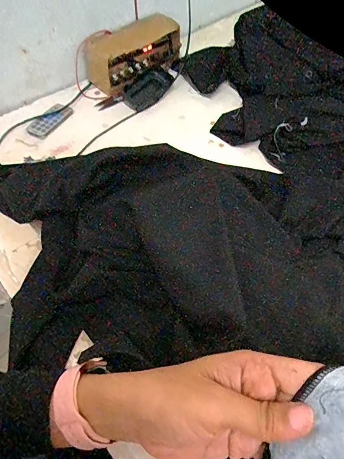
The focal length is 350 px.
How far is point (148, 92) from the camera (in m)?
0.613
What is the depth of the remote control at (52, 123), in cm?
58.6
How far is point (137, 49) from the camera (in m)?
0.607
